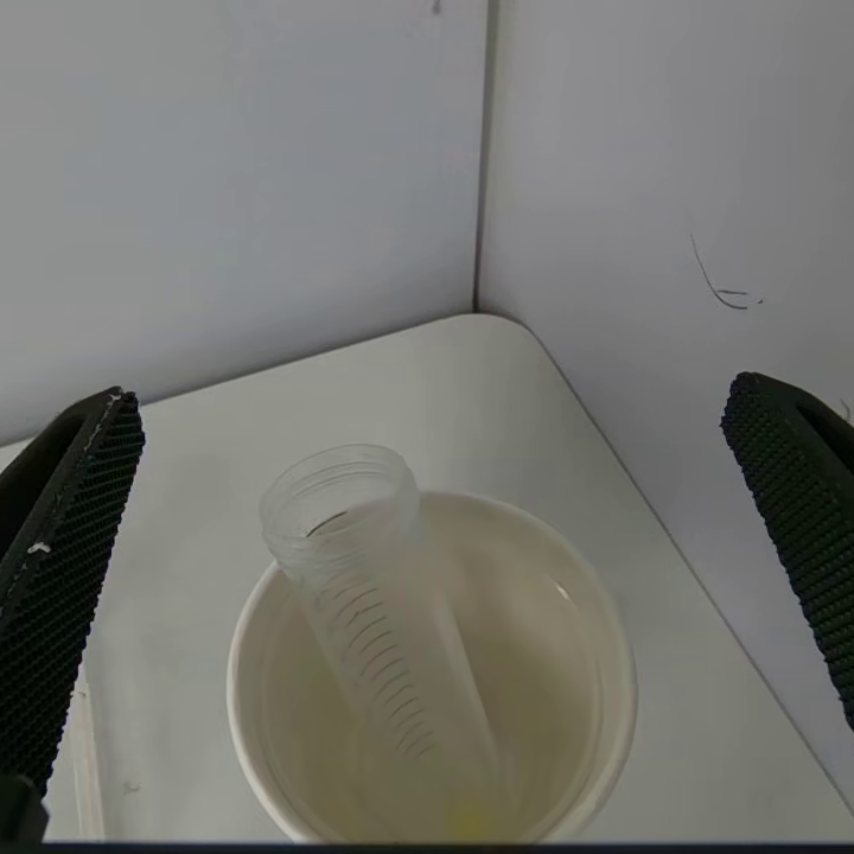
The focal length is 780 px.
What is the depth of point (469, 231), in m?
0.324
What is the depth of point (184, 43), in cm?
23.0
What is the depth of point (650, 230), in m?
0.210
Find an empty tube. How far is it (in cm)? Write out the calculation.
Position in the image: (378, 605)
Edges: (334, 670), (455, 625)
Span in pixels = sqrt((455 - 334)^2 + (670 - 625)^2) = 129 px
True span: about 2.8 cm
Distance = focal length * true span / span in pixels = 780 * 2.8 / 129 = 16.9 cm
